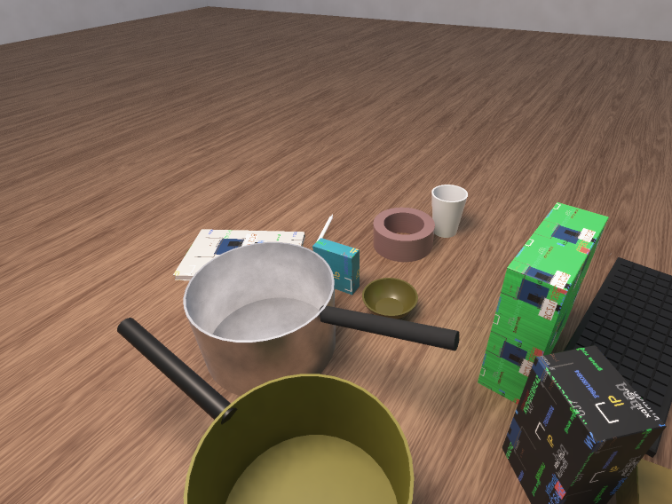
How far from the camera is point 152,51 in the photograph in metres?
2.30

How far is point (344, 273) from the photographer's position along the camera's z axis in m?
0.70

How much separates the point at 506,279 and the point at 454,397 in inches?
7.47

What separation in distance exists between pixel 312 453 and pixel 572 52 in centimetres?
218.1

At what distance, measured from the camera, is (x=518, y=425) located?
45.2cm

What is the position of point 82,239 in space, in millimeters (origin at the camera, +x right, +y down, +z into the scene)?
(-523, -26, 893)

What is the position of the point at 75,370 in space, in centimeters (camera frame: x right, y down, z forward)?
(-37.5, 17.1, 62.2)

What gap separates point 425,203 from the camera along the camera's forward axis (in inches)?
37.40

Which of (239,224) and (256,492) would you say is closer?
(256,492)

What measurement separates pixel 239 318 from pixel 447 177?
2.072 ft

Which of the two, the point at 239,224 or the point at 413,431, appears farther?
the point at 239,224

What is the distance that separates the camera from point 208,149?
1236 millimetres

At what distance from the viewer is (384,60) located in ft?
6.47

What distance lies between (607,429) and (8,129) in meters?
1.78

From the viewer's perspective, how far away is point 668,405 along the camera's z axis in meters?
0.52

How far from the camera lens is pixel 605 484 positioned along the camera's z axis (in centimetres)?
39.1
